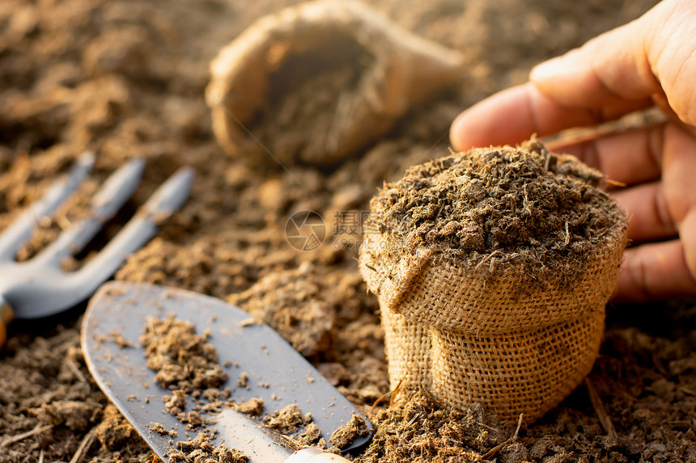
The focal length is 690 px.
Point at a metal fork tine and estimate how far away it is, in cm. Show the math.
Pixel: (137, 229)
Edge pixels: (81, 288), (193, 170)
Apparent size = sqrt((193 - 81)^2 + (288 - 170)^2) = 163 px
Physical size ≈ 7.2 cm
Depth = focal length * physical size / apparent size = 690 * 7.2 / 163 = 30.5 cm
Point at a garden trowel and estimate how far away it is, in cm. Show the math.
Pixel: (235, 354)
Edge pixels: (84, 322), (368, 439)
Apparent size = sqrt((368 - 84)^2 + (439 - 322)^2) = 307 px
Physical size ≈ 10.3 cm
Depth = focal length * physical size / apparent size = 690 * 10.3 / 307 = 23.1 cm
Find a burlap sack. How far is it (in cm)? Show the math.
Pixel: (488, 325)
Edge pixels: (381, 310), (600, 339)
Apparent size = sqrt((600 - 381)^2 + (339 - 310)^2) = 221 px
Physical size ≈ 6.6 cm
Depth = focal length * physical size / apparent size = 690 * 6.6 / 221 = 20.6 cm
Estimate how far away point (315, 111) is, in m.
0.351
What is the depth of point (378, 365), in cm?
24.6
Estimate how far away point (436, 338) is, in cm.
21.0
